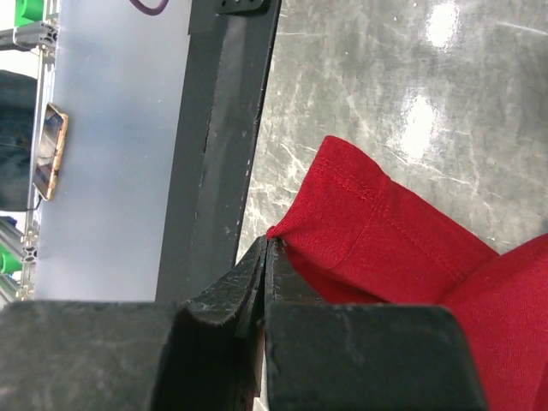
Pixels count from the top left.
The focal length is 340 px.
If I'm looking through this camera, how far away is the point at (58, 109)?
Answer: approx. 59.4 cm
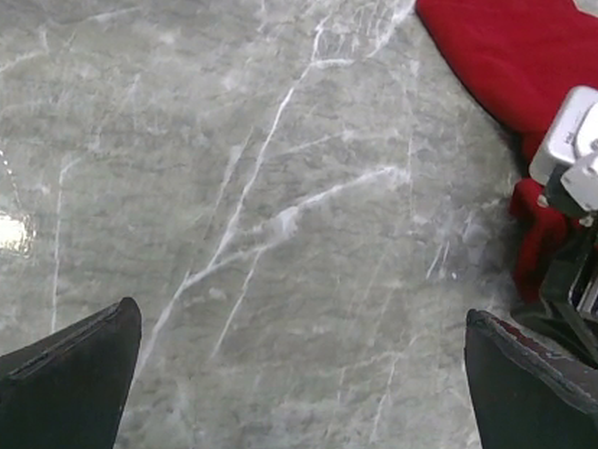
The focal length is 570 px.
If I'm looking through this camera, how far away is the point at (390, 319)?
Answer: approx. 32.7 cm
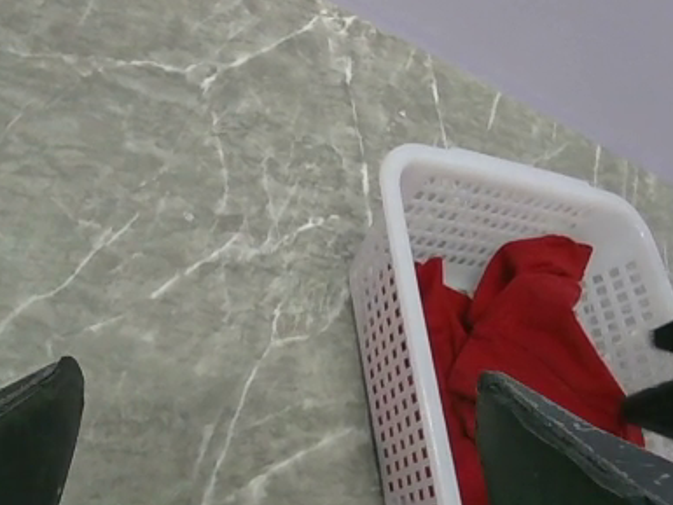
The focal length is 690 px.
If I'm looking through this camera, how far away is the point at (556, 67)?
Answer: approx. 70.6 cm
